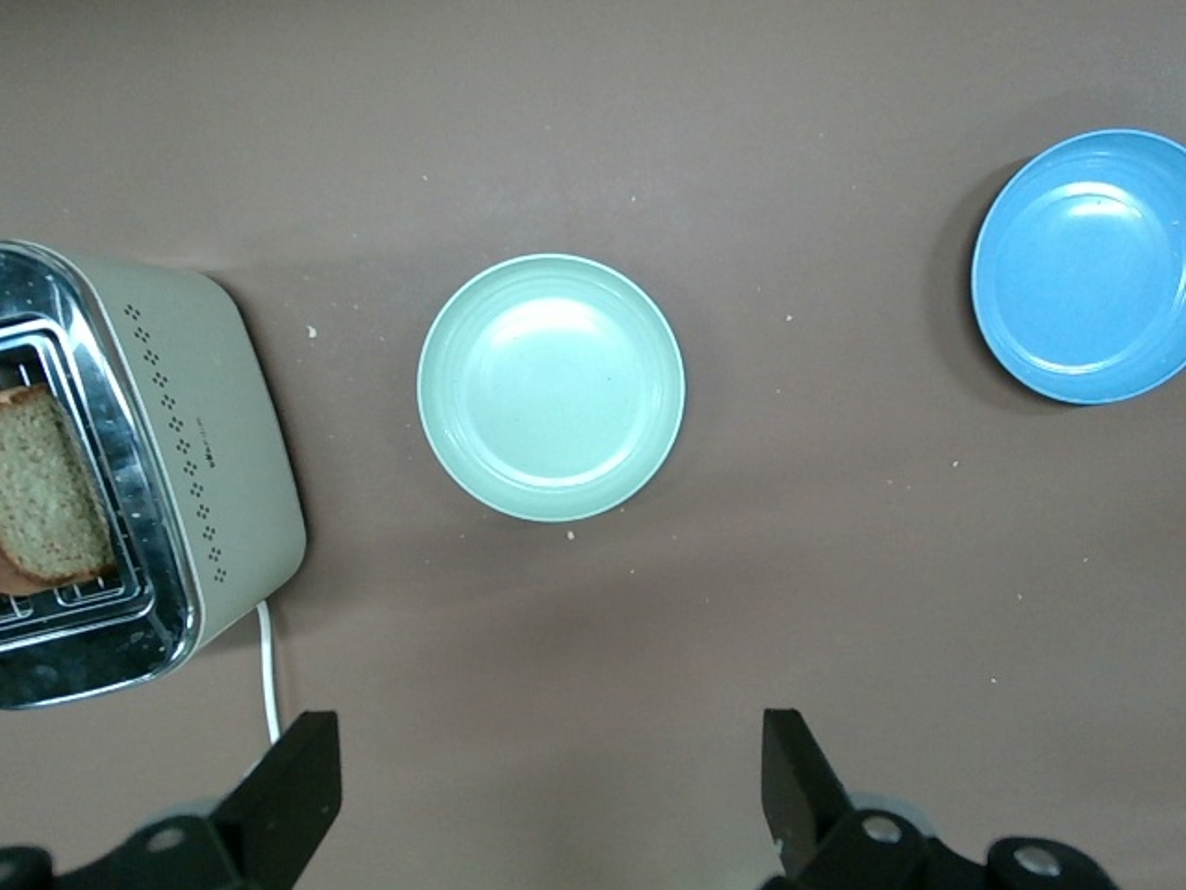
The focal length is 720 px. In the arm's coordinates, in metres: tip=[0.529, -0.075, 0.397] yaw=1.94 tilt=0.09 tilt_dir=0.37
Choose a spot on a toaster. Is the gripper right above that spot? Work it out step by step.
Toaster: pixel (141, 351)
Where the gripper would land: (585, 440)
Gap right in the image: about -0.243 m
Gap up in the image: about 0.080 m
Image right, in the arm's axes = (cos(yaw), sin(yaw)) = (cos(1.94), sin(1.94)) = (-0.361, 0.933)
Image up, in the arm's axes = (-sin(yaw), cos(yaw)) = (-0.933, -0.361)
Move = gap right * image right + gap up * image up = -0.243 * (-0.361, 0.933) + 0.080 * (-0.933, -0.361) = (0.013, -0.256) m
New position = tip + move = (0.529, -0.075) + (0.013, -0.256) = (0.542, -0.331) m
Distance to move = sqrt(0.013^2 + (-0.256)^2) = 0.256 m
Lined up (within 0.02 m)? 0.256 >= 0.02, so no
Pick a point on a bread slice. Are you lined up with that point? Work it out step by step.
Bread slice: pixel (56, 536)
Where the gripper would land: (585, 440)
Gap right in the image: about -0.275 m
Gap up in the image: about -0.014 m
Image right, in the arm's axes = (cos(yaw), sin(yaw)) = (cos(1.94), sin(1.94)) = (-0.361, 0.933)
Image up, in the arm's axes = (-sin(yaw), cos(yaw)) = (-0.933, -0.361)
Move = gap right * image right + gap up * image up = -0.275 * (-0.361, 0.933) + (-0.014) * (-0.933, -0.361) = (0.112, -0.252) m
New position = tip + move = (0.529, -0.075) + (0.112, -0.252) = (0.641, -0.327) m
Distance to move = sqrt(0.112^2 + (-0.252)^2) = 0.276 m
Lined up (within 0.02 m)? 0.276 >= 0.02, so no
